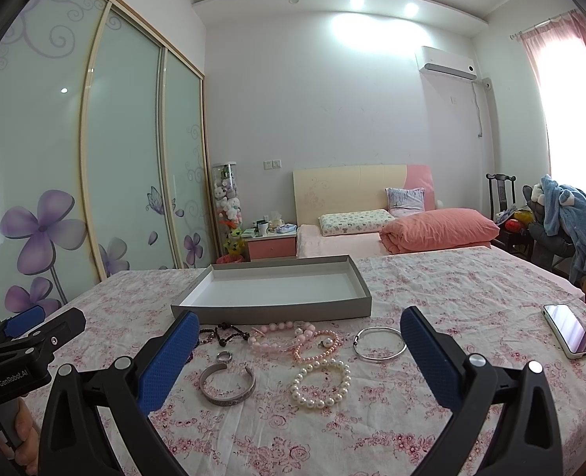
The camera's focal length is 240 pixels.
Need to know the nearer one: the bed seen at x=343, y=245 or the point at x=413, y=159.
the bed seen at x=343, y=245
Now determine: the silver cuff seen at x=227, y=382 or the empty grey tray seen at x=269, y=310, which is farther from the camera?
the empty grey tray
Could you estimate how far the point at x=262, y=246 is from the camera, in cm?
approximately 219.2 cm
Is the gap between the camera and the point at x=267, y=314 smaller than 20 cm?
no
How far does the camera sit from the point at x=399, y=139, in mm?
approximately 2238 mm
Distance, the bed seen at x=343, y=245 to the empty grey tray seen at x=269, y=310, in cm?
approximately 143.5 cm
